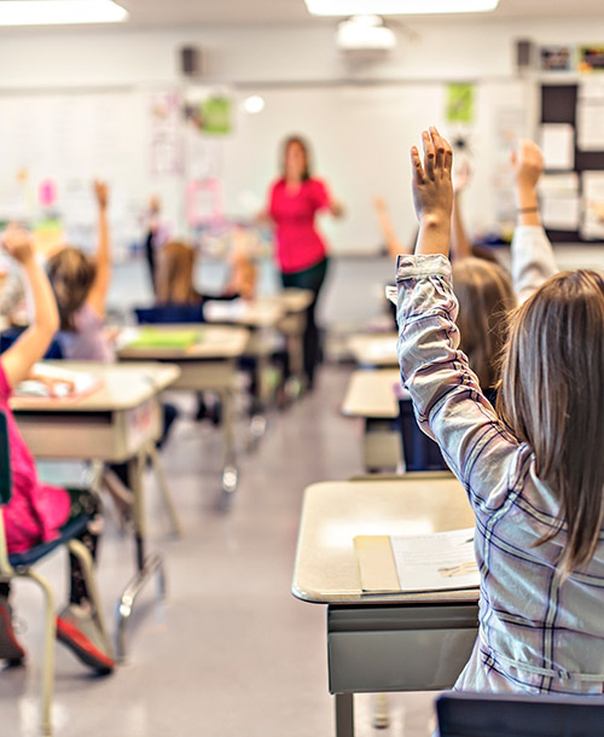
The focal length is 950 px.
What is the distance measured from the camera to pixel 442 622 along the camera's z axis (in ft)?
4.63

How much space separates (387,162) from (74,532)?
5011 millimetres

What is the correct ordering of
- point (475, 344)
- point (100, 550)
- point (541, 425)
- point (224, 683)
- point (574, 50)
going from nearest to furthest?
point (541, 425) → point (475, 344) → point (224, 683) → point (100, 550) → point (574, 50)

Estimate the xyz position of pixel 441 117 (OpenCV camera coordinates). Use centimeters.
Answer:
(100, -179, 675)

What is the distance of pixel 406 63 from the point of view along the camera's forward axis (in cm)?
675

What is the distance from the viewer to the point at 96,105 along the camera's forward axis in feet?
22.9

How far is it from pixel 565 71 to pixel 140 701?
18.3 feet

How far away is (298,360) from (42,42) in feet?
10.2

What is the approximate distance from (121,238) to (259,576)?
4.46 metres

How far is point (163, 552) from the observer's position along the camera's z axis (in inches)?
135

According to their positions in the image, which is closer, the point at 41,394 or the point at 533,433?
the point at 533,433

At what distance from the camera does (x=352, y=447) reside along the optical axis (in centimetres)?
480

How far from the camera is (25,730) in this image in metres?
2.25

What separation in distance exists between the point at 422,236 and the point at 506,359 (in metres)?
0.23

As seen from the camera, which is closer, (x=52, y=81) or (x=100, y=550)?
(x=100, y=550)

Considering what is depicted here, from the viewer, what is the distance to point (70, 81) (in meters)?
6.96

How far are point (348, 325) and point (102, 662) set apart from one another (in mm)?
4836

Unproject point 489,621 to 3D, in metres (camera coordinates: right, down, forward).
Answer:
(0.23, 0.31, 1.17)

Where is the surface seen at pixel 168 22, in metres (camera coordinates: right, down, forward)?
(-0.94, -2.44, 6.66)

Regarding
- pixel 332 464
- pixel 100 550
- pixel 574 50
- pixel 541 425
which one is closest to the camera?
pixel 541 425

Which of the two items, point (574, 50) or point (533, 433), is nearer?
point (533, 433)

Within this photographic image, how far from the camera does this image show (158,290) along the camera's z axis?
4.55 meters

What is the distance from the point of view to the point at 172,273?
14.6 ft
